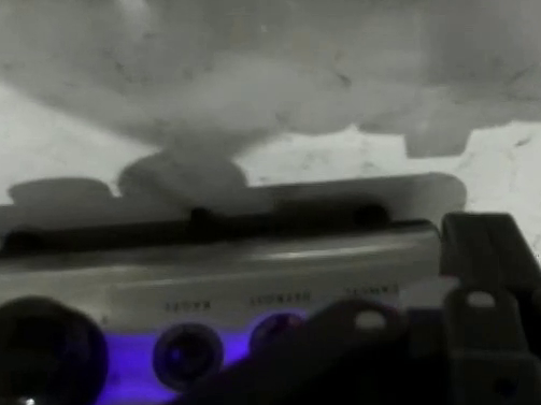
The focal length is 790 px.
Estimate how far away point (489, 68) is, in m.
0.186
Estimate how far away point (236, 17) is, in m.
0.162
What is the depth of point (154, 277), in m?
0.201
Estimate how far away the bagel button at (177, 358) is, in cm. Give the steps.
Real span ≈ 1.7 cm
Edges: (155, 373), (217, 333)
Span in the image = √((217 - 155)² + (373 - 333)²) = 74 px
Depth = focal length · real span / span in the image = 790 · 1.7 / 74 = 18.1 cm
